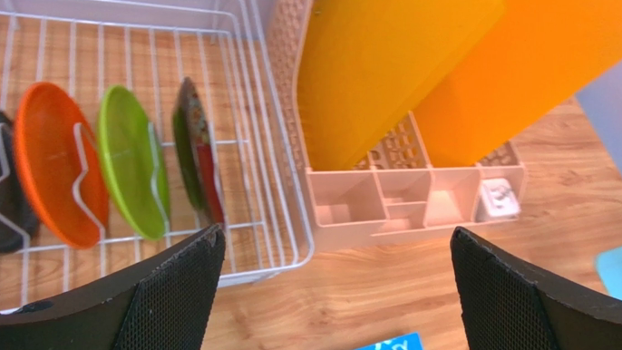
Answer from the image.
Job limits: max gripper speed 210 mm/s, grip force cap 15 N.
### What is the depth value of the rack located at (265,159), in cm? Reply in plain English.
Roughly 52.0 cm.

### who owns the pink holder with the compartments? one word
Unknown

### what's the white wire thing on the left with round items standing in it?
a dish rack

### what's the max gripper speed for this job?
210 mm/s

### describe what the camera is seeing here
A white wire dish rack holding colored plates sits on a wooden surface next to a pink compartmented holder with large orange-yellow panels in it, with dark gripper fingers at the bottom corners.

